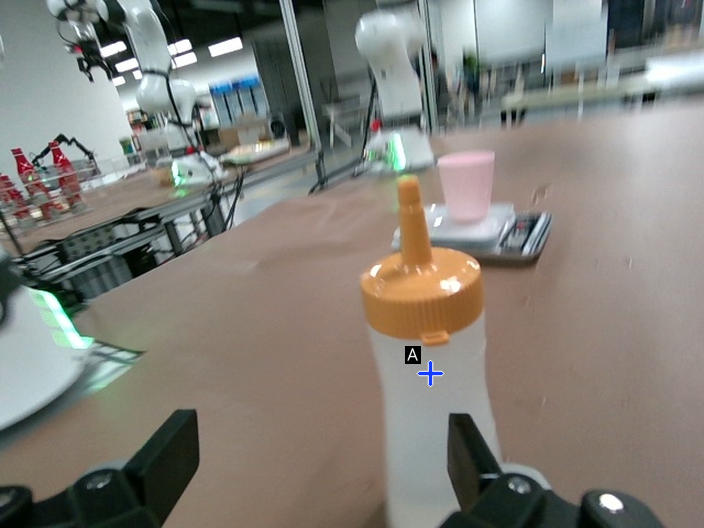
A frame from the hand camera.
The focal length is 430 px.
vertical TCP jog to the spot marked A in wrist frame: up by 12 mm
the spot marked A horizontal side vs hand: right
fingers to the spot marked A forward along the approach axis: 18 mm
